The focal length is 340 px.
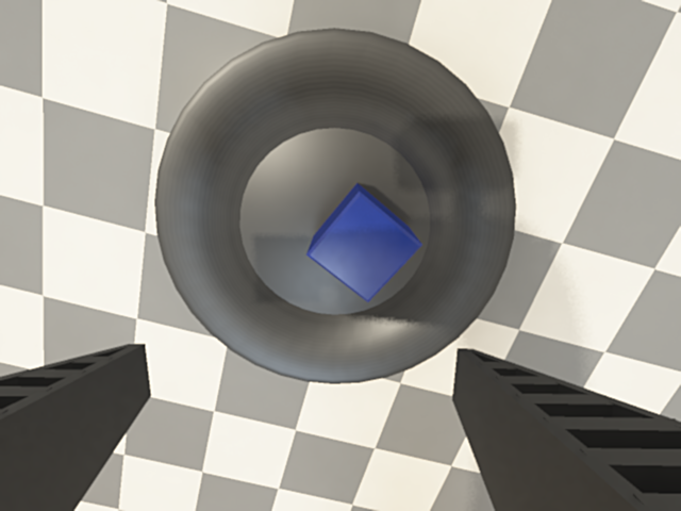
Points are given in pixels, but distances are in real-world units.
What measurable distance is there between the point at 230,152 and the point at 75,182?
92 millimetres

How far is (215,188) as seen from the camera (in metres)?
0.174

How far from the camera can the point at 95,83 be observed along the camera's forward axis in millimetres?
169

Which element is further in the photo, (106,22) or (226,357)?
(226,357)

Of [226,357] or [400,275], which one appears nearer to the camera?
[400,275]

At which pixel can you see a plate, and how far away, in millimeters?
[297, 169], 176 millimeters

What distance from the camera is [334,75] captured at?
154 millimetres

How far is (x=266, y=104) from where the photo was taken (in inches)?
6.30

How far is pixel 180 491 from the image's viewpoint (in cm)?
25.4

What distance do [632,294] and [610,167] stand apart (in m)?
0.077

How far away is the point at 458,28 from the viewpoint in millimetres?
158

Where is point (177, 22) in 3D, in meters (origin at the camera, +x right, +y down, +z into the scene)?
(-0.077, -0.110, 0.160)

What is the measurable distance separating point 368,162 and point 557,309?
142 millimetres

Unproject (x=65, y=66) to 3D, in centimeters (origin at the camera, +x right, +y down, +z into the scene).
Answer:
(-13.5, -9.3, 16.7)

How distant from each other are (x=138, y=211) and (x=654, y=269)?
29.2 cm

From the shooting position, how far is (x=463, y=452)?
237 millimetres

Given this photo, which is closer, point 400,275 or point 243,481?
point 400,275

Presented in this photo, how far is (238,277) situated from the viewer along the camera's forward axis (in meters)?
0.191

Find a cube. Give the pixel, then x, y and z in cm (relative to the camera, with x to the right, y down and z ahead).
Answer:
(363, 244), at (1.0, -0.5, 14.9)
